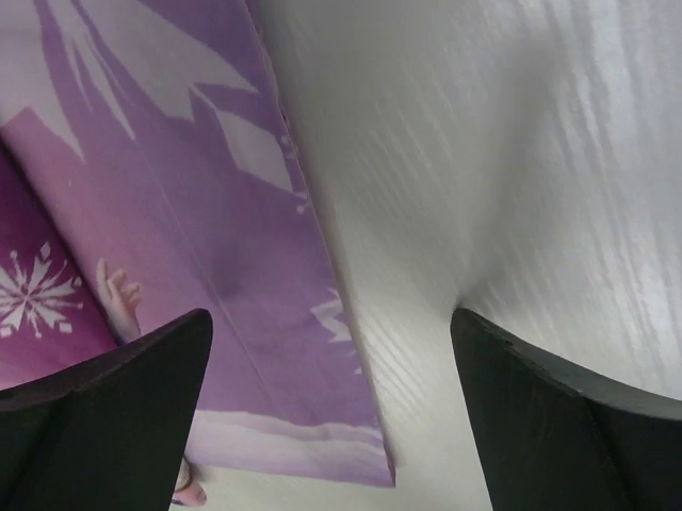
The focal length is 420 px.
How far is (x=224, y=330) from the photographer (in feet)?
0.574

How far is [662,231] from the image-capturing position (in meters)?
0.116

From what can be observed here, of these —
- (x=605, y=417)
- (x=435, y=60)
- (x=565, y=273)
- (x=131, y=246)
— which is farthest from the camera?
(x=131, y=246)

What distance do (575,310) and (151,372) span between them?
13.1 centimetres

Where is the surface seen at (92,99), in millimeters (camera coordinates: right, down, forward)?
(-69, -44, 114)

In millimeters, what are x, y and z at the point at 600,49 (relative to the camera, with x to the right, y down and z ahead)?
(57, -46, 91)

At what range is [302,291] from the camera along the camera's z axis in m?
0.151

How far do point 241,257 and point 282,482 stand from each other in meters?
0.195

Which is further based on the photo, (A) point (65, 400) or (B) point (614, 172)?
(B) point (614, 172)

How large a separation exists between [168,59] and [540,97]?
3.62 inches

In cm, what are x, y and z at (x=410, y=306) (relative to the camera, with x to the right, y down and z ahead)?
(2.5, 1.7, 14.9)

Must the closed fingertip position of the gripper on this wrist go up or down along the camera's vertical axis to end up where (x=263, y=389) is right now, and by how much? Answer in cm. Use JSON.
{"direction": "down", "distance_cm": 4.2}

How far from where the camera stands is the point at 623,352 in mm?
149

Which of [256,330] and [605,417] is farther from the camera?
[256,330]

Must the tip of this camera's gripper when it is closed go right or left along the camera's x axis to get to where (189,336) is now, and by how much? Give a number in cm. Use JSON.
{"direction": "left", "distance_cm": 4.2}

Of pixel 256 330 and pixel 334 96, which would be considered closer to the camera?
pixel 334 96

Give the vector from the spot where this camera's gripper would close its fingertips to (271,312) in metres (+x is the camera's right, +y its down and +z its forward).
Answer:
(-0.023, 0.000, 0.012)

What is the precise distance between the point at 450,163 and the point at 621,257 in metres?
0.061

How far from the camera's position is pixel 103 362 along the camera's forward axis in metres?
0.094

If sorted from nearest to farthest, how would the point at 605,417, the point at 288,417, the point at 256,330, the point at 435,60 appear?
the point at 605,417
the point at 435,60
the point at 256,330
the point at 288,417

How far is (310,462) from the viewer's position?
0.242 m

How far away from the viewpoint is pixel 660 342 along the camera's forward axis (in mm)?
143

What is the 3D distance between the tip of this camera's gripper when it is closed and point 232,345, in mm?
56

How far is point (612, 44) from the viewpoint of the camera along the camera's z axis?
0.090m

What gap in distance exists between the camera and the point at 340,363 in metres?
0.174

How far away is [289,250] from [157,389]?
5.8 centimetres
